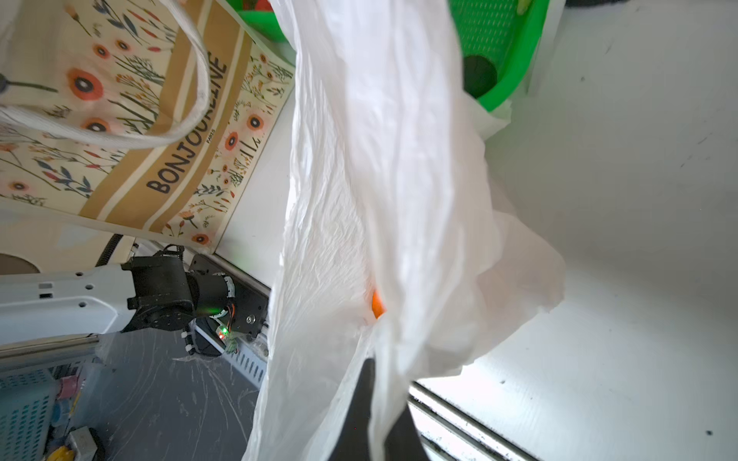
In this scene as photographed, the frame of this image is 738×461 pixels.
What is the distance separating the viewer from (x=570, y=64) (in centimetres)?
31.4

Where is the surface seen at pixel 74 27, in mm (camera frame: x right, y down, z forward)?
(-300, -180, 255)

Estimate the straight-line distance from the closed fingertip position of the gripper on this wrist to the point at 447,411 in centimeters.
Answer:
27.4

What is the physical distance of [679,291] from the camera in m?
0.248

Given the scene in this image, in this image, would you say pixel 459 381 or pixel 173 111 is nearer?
pixel 459 381

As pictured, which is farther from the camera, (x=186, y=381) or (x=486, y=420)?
(x=186, y=381)

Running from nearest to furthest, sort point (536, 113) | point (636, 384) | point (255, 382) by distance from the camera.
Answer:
point (636, 384) < point (536, 113) < point (255, 382)

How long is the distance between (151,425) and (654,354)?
0.746 m

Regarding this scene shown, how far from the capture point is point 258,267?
44.3cm

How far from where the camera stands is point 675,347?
9.57 inches

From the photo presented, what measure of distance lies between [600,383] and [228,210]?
57.6 cm

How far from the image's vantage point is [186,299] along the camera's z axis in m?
0.349

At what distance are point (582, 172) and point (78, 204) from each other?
23.85 inches

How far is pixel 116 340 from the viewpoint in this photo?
546 mm

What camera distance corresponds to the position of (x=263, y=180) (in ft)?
1.547

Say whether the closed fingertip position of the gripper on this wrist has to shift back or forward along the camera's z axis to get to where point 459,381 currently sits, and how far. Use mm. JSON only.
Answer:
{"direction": "forward", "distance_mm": 210}

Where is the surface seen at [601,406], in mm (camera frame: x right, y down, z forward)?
(220, 170, 255)

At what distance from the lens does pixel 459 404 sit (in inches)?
11.85

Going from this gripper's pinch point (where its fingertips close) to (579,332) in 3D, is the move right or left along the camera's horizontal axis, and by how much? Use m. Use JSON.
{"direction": "right", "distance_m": 0.211}

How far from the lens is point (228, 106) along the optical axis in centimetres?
41.1

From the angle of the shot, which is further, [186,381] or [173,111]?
[186,381]

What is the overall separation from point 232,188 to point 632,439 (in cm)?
61.4

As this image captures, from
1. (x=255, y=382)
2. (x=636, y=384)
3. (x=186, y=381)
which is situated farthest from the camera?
(x=186, y=381)

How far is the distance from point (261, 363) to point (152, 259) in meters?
0.209

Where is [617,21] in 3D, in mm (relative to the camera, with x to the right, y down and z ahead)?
(280, -223, 303)

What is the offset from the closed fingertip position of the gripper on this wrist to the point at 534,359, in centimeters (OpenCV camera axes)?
(17.0, 8.7, 18.7)

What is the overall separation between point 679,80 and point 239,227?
24.69 inches
